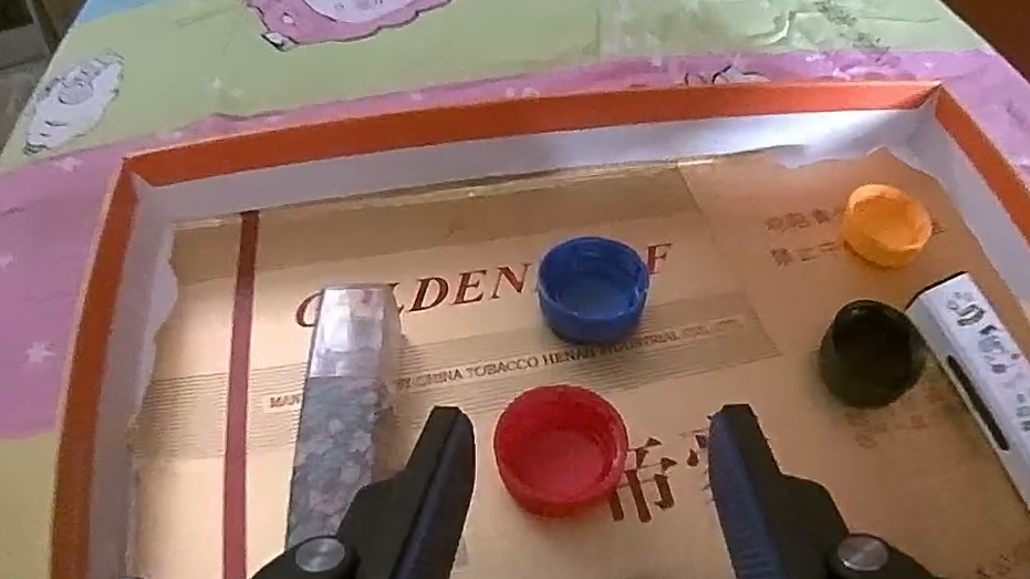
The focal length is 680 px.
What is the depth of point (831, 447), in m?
0.168
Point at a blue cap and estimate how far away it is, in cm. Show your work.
Pixel: (593, 289)
Opposite edges: (537, 291), (648, 291)
Size in pixels = 648 - 537 = 111 px
Real size: about 3.0 cm
Depth = focal length * real size / size in pixels = 680 * 3.0 / 111 = 18.4 cm
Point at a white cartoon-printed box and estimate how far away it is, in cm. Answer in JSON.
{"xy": [991, 372], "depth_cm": 17.4}
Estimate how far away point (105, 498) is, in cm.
12.7
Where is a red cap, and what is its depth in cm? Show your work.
Pixel: (560, 455)
Opposite edges: (492, 452), (628, 452)
Size in pixels = 628 - 492 = 136 px
Real size: about 3.1 cm
Depth = focal length * real size / size in pixels = 680 * 3.1 / 136 = 15.5 cm
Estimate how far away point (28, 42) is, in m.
1.226
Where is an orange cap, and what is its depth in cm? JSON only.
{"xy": [886, 223], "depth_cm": 21.5}
